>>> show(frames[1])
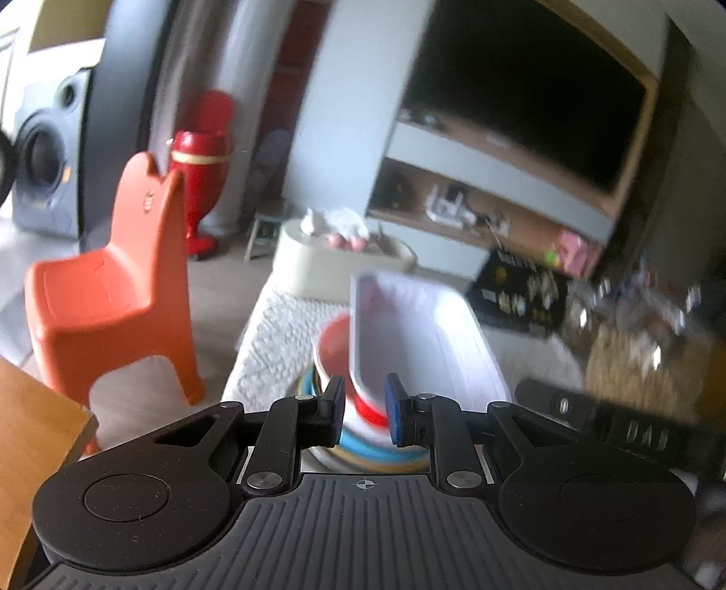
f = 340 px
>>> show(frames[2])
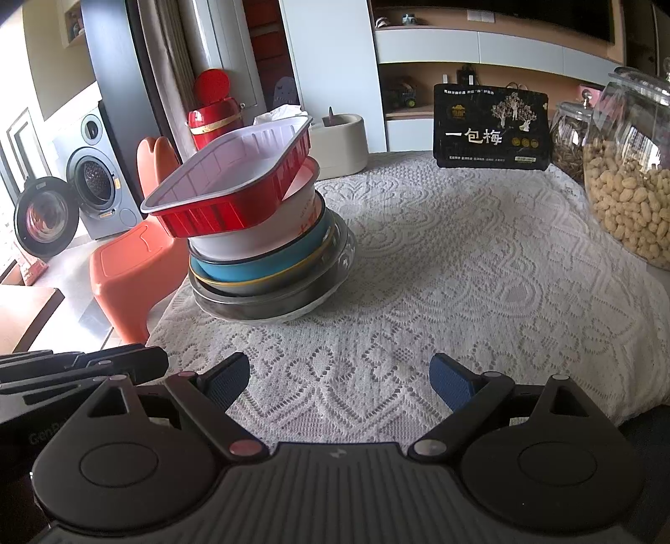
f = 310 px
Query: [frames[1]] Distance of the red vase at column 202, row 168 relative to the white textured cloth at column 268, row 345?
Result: 102.7 centimetres
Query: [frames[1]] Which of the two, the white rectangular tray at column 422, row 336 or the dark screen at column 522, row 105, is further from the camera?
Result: the dark screen
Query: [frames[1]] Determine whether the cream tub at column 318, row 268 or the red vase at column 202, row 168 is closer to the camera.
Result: the cream tub
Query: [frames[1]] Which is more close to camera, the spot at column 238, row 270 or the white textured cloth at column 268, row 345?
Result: the white textured cloth at column 268, row 345
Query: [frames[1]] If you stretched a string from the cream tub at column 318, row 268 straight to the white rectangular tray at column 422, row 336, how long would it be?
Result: 26.6 centimetres
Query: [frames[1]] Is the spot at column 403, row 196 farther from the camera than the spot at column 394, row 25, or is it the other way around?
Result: the spot at column 403, row 196
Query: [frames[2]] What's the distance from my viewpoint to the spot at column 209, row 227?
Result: 19.9 centimetres
